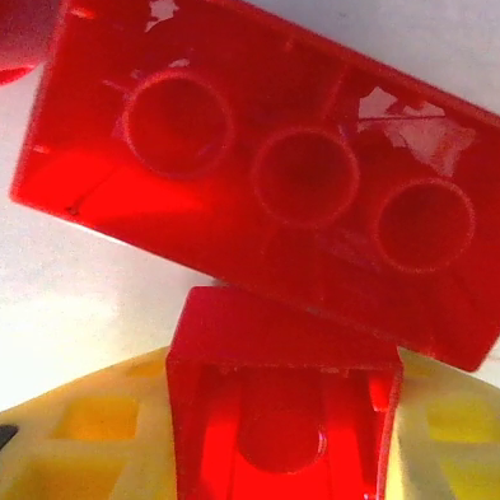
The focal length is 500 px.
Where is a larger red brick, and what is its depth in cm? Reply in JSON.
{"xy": [303, 195], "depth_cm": 6.2}
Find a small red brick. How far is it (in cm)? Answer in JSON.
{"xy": [252, 354], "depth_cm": 6.7}
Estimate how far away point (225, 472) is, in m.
0.07
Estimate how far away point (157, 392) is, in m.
0.07
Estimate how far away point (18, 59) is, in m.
0.07
